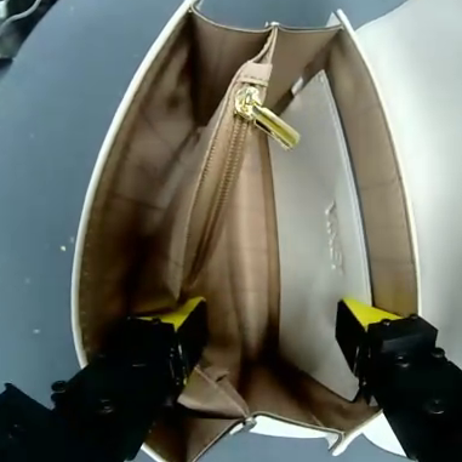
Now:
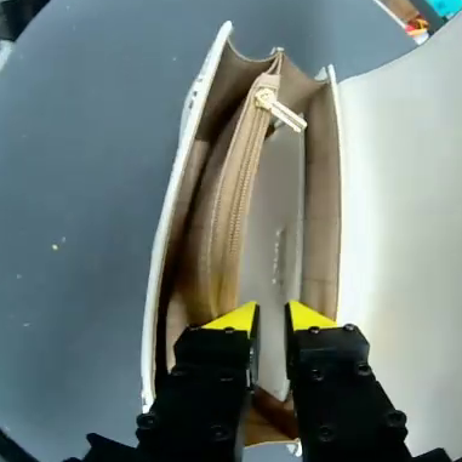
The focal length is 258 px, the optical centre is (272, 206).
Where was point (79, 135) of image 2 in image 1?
[86, 128]
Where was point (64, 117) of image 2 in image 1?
[71, 112]
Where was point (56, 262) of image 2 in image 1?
[63, 263]
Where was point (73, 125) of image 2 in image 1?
[80, 119]
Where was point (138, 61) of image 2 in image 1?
[146, 49]
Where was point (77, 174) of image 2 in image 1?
[84, 168]
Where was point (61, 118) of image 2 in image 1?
[67, 113]
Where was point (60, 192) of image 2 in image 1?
[67, 189]
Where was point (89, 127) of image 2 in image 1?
[96, 120]
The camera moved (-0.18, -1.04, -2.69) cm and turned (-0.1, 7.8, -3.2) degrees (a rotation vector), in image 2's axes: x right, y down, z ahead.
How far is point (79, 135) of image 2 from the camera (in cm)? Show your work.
Match in image 1: (86, 128)
Lens distortion: too large to triangulate
Estimated depth ≈ 15.7 cm
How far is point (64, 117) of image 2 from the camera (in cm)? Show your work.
Match in image 1: (71, 112)
Lens distortion: too large to triangulate
Estimated depth ≈ 15.1 cm
